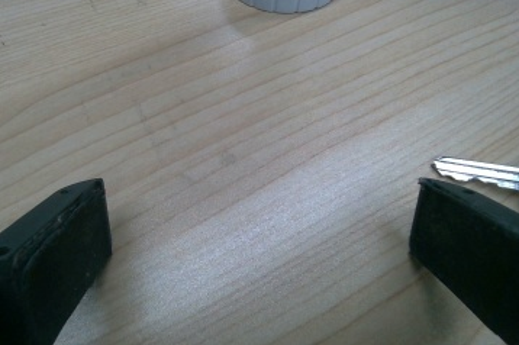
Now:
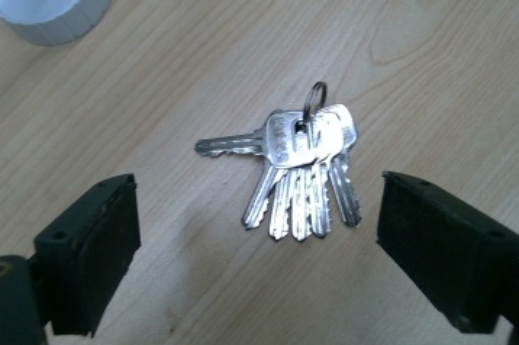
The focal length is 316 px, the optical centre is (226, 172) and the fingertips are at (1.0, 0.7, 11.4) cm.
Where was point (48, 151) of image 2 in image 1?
[237, 107]
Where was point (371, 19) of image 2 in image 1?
out of view
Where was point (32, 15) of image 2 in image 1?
out of view
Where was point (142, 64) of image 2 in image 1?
[370, 58]
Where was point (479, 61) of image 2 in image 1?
out of view
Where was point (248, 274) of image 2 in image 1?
out of view
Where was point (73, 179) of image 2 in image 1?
[262, 147]
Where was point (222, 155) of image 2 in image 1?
[471, 182]
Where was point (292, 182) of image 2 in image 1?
out of view
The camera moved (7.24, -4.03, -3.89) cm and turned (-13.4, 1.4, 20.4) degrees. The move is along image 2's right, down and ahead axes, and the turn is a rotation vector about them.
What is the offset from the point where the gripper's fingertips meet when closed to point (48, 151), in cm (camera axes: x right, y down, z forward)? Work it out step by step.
Match in image 1: (237, 107)
Lens distortion: small
Corrected for the turn = (237, 107) rotated by (13.4, -1.4, -20.4) degrees = (191, 28)
Shift in x = 191 - 48 = 143 px
Pixels from centre = 191 - 226 = -35 px
Depth = (focal length · move right - pixels from centre · move ahead) / shift = (316 · 7.24 - (-35) · (-3.89)) / 143 = (2287.84 - 136.15) / 143 = 2151.69 / 143 = 15.0 cm
Right of the camera = (x - centre x) · depth / focal length = (48 - 226) · 15.0 / 316 = -8.4 cm
Down from the camera = (y - centre y) · depth / focal length = (151 - 172) · 15.0 / 316 = -1.0 cm
Offset = (right, down, depth) - fingertips = (-8.4, -1.0, 15.0) - (1.0, 0.7, 11.4) = (-9.4, -1.7, 3.6) cm
Between the fingers? no
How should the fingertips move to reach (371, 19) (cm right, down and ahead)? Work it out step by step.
Match in image 1: out of view, so can't triangulate
Estimated depth ≈ 14.6 cm
Right of the camera ≈ 6.8 cm
Down from the camera ≈ -7.2 cm
Offset = (right, down, depth) - fingertips = (6.8, -7.2, 14.6) - (1.0, 0.7, 11.4) = (5.8, -7.9, 3.2) cm
Between the fingers? no
